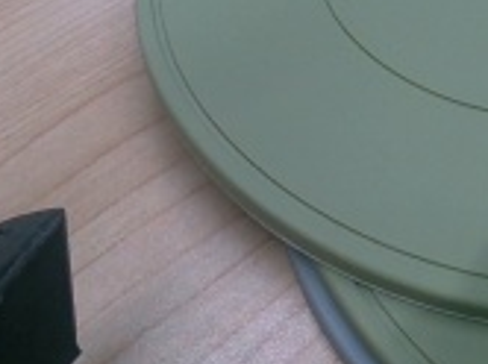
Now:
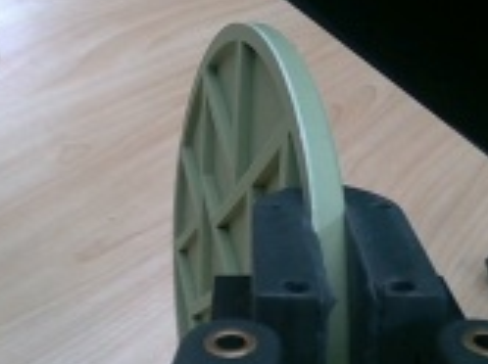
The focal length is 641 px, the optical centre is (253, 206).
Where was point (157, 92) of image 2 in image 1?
out of view
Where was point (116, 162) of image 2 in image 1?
out of view
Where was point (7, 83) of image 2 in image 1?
out of view
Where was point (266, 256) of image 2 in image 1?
on the gripper
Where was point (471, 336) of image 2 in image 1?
on the gripper
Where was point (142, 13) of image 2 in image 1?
out of view
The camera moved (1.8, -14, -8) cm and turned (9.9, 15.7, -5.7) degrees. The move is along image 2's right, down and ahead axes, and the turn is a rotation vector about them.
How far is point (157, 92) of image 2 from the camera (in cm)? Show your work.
In image 1: out of view, so can't triangulate
Depth by eye ≈ 39.4 cm
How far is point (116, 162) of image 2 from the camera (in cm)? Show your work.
In image 1: out of view, so can't triangulate
Depth by eye ≈ 34.8 cm
